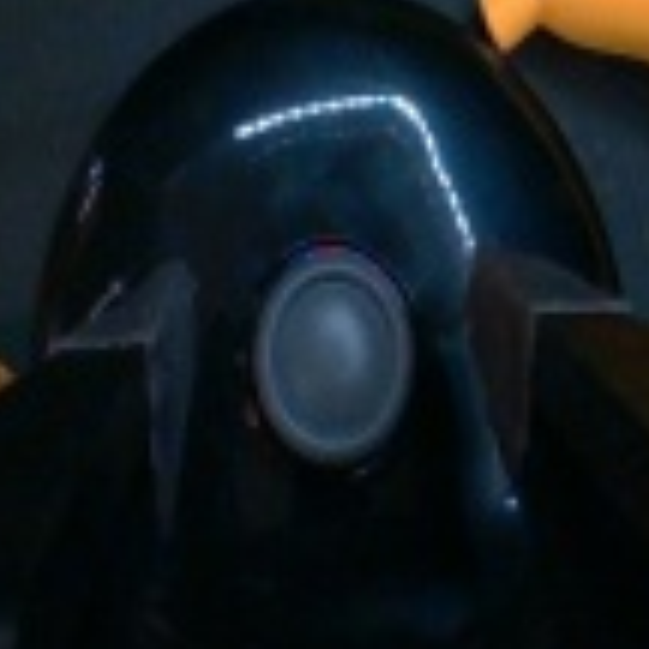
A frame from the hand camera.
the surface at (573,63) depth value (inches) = 7.9
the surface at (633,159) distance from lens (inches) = 7.8
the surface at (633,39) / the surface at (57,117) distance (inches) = 4.7
